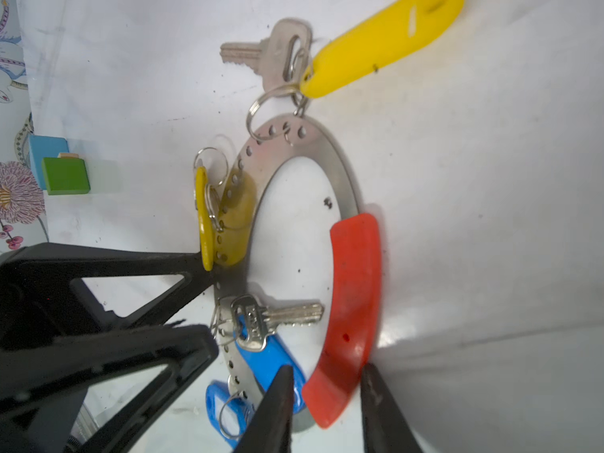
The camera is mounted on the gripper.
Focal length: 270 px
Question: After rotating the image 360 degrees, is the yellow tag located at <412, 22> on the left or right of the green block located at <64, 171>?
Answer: right

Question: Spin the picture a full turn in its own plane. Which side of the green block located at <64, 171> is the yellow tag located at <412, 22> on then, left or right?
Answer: right

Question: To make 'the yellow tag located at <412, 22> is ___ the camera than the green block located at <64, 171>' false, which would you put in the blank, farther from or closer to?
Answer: farther from

